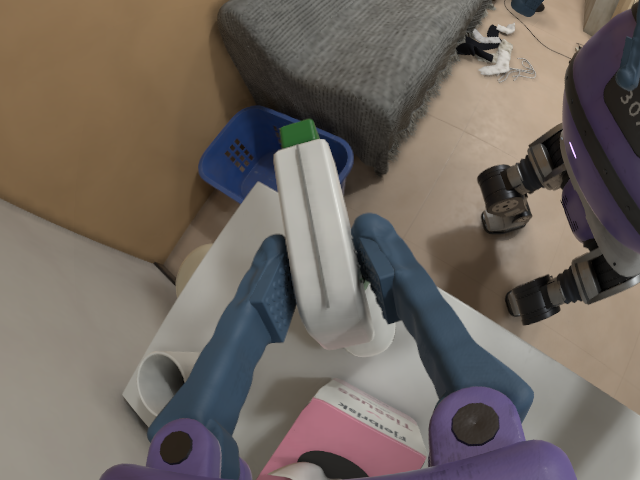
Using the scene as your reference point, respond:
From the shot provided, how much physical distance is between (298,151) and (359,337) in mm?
80

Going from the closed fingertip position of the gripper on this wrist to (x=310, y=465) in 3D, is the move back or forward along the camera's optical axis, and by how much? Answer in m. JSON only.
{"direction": "forward", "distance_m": 0.073}

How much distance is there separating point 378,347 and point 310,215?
0.536ft

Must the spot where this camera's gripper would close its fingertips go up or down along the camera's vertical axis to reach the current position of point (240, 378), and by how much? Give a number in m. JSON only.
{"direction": "down", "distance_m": 0.036}

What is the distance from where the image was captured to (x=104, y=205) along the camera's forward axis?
96.2 cm

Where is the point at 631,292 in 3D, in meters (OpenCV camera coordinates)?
(1.380, 0.233, 0.884)

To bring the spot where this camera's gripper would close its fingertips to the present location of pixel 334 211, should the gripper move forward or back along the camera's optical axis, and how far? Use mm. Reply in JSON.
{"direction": "back", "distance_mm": 21}

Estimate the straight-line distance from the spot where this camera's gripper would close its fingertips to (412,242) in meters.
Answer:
1.105

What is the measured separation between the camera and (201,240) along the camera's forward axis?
1.387 m

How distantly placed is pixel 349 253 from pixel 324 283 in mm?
14

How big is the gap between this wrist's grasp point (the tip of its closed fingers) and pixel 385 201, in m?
1.161

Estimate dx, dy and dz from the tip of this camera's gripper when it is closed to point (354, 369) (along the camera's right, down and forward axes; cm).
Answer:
(3.8, 14.8, 21.5)

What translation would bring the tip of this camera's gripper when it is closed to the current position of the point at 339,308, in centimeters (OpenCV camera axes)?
(0.3, 1.8, -2.8)

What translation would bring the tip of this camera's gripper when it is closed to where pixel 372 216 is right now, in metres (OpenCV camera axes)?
(0.017, -0.015, -0.016)

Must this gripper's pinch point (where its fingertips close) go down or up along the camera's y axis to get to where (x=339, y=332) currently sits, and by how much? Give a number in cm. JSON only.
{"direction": "down", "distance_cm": 2.9}

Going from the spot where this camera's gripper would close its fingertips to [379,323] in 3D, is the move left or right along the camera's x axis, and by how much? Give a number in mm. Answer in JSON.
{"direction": "right", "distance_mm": 40}

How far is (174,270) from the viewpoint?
1.373 metres

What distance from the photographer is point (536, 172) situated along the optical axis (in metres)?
0.687

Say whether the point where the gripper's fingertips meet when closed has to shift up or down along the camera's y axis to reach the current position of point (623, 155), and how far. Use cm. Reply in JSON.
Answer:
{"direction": "up", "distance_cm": 11.7}

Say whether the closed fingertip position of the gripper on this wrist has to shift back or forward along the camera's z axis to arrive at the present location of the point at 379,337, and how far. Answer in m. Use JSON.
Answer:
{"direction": "forward", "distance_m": 0.093}
